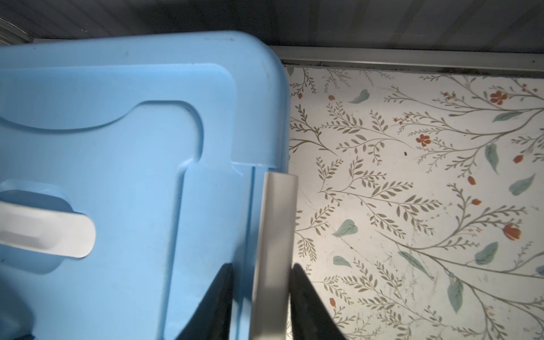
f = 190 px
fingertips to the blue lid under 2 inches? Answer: No
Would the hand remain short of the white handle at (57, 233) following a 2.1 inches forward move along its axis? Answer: No
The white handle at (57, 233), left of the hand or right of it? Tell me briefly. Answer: Left, that's it.
